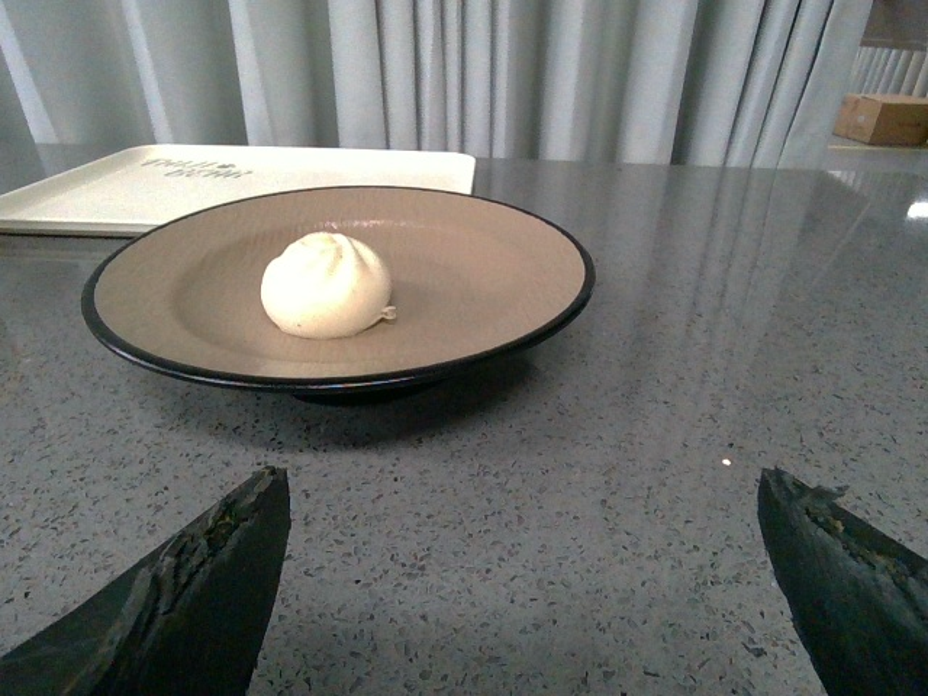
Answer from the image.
> How wide is the cream-white bun where the fingers would close on it?
A: 3.2 cm
B: 5.7 cm
C: 10.2 cm
B
> Give me the depth of the flat cream-white tray.
A: 38.4 cm
B: 53.8 cm
B
> Tell me the distance from the camera to the cream-white bun.
A: 109.0 cm
B: 23.5 cm
C: 50.6 cm
D: 234.7 cm
B
> I'd like the distance from the camera to the beige plate.
A: 30.9 cm
B: 14.3 cm
C: 66.7 cm
A
